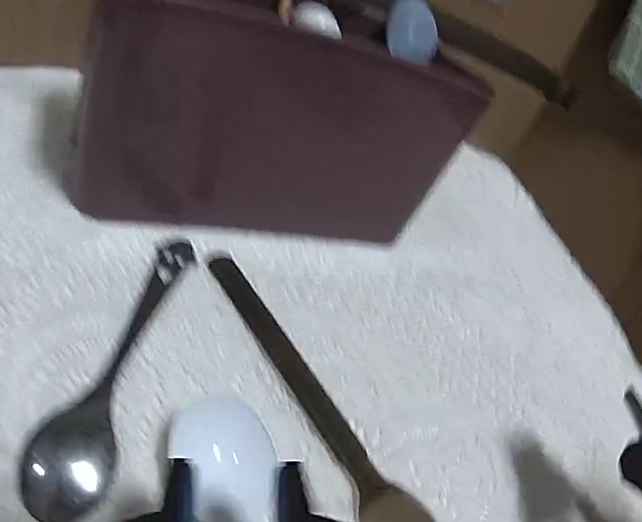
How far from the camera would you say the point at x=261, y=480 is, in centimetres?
15.3 centimetres
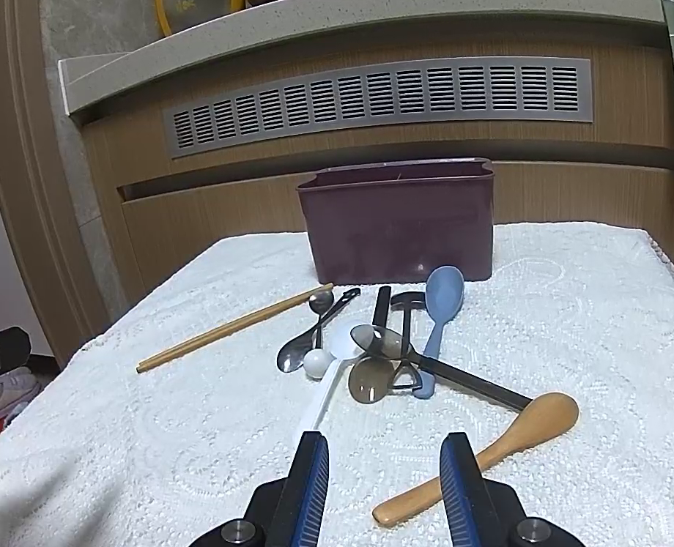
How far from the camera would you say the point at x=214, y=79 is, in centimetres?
59.0 centimetres
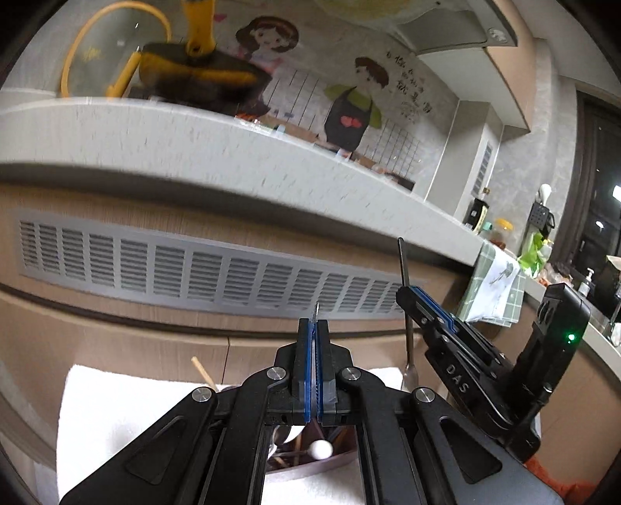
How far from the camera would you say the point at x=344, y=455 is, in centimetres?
17.2 centimetres
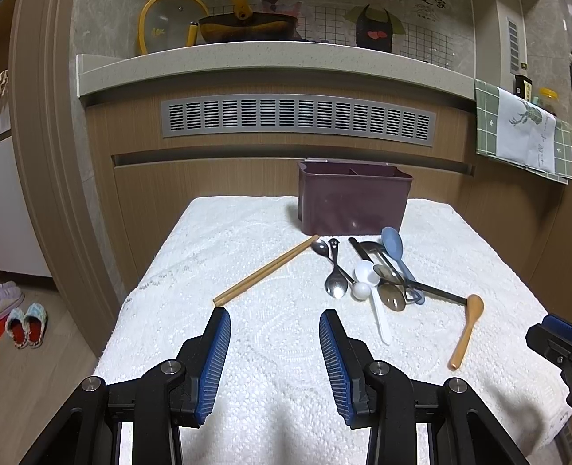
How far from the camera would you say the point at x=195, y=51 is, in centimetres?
41.3 centimetres
